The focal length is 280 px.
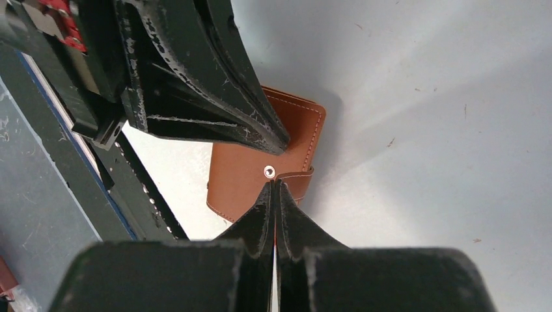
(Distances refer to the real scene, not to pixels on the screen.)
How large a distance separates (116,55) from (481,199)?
189 mm

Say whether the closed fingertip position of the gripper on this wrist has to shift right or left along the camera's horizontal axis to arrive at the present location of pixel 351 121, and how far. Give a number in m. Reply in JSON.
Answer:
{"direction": "right", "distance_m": 0.048}

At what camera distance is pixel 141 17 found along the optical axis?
74mm

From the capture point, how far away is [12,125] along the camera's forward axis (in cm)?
35.7

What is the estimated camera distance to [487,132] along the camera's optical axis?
0.483 feet

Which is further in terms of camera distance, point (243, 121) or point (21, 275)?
point (21, 275)

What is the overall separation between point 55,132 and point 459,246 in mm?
402

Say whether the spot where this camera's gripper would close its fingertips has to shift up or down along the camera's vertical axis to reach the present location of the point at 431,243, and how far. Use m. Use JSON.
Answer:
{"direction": "down", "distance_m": 0.038}

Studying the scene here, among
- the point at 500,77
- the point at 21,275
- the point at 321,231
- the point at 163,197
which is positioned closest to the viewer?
the point at 321,231

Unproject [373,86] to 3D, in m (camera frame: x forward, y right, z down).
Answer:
(0.165, 0.056, -0.041)

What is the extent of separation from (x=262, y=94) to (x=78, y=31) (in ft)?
0.28

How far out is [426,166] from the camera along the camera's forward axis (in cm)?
16.5

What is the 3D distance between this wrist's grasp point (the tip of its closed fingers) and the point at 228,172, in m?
0.05

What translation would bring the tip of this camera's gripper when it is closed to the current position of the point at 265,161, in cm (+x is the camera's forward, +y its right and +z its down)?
(2.0, -0.6, -1.4)

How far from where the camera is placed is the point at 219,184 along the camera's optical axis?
0.613 ft

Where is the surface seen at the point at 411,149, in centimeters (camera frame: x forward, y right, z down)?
(16.6, 7.9, -0.4)

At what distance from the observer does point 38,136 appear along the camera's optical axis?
33.7 cm

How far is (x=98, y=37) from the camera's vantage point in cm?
7.6

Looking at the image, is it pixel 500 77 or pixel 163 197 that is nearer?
pixel 500 77

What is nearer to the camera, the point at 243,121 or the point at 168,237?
the point at 243,121

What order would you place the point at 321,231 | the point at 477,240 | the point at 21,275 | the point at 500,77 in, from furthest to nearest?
the point at 21,275 → the point at 477,240 → the point at 500,77 → the point at 321,231

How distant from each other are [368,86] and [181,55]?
114 millimetres

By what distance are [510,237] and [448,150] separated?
0.197 ft

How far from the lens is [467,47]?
0.14 metres

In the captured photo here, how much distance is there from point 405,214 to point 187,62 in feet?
0.51

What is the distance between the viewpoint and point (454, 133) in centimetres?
15.4

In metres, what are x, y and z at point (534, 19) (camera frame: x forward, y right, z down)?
(0.128, 0.118, -0.063)
